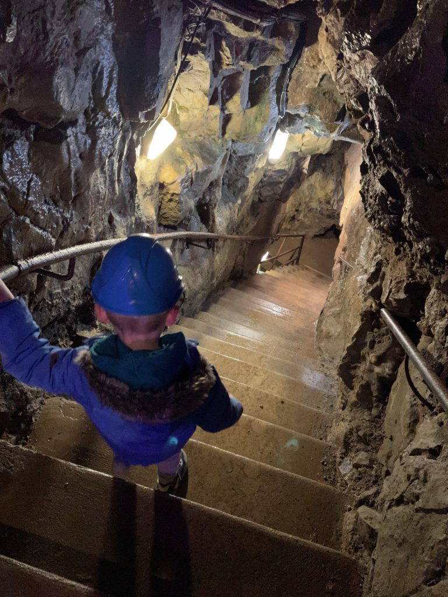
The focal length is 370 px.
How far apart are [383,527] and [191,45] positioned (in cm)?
483

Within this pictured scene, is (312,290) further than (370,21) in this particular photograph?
Yes

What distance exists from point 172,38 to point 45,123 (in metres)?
1.86

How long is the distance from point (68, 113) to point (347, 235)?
5.71m

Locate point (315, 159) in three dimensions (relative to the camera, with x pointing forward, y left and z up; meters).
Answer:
(12.21, -3.04, 4.64)

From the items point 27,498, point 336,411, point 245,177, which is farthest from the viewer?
point 245,177

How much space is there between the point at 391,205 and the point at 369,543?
249 centimetres

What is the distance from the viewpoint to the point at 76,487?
82.4 inches

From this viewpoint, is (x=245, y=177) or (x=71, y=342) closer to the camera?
(x=71, y=342)

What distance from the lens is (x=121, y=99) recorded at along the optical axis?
3.21 meters

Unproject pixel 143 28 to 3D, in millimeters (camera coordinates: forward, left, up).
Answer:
(3098, 678, 2280)

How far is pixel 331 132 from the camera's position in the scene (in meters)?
6.43

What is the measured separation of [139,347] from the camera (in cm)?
153

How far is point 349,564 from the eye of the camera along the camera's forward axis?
2.03m

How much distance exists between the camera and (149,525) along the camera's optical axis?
6.46ft

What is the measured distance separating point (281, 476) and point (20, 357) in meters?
2.10

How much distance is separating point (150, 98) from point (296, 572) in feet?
12.3

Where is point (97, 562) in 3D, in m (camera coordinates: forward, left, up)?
(1.81, 0.62, -1.31)

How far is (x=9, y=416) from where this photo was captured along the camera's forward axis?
258 centimetres

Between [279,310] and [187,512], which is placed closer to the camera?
[187,512]

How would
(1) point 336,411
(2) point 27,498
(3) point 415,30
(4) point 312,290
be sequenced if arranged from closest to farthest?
1. (2) point 27,498
2. (3) point 415,30
3. (1) point 336,411
4. (4) point 312,290

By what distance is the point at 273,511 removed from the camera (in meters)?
2.63

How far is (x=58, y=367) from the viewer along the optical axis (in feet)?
5.28
